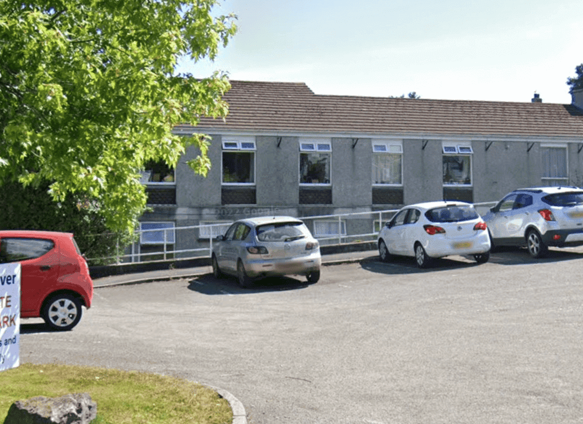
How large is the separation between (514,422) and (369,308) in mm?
6962

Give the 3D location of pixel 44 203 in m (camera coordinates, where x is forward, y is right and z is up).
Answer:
(20.73, -6.34, 0.22)

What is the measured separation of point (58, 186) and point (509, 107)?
28.5 meters

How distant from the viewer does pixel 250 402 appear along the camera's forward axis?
820 centimetres

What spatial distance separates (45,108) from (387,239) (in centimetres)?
1501

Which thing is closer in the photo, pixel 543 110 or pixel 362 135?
pixel 362 135

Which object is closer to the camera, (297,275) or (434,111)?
(297,275)

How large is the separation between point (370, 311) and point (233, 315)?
2.33 meters

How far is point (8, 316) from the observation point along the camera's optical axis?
6.38 metres

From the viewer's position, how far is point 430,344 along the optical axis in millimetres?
10720

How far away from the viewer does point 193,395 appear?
826 cm

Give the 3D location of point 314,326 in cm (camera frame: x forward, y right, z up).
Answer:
(1262, 36, -173)

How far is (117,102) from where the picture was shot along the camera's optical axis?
320 inches

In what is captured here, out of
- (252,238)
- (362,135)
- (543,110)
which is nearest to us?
(252,238)

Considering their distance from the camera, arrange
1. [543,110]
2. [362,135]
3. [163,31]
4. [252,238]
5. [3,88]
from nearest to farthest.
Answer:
[3,88]
[163,31]
[252,238]
[362,135]
[543,110]

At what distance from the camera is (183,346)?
11.3 m

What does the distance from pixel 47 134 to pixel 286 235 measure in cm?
1057

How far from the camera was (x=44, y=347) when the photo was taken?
11.6 metres

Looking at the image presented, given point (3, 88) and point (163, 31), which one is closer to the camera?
point (3, 88)

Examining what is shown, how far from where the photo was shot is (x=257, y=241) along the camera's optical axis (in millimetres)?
17587

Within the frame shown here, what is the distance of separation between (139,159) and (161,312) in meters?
6.79

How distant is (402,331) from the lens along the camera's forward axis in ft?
38.6

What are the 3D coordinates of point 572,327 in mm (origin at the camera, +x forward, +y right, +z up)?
(11488, 3899, -1589)
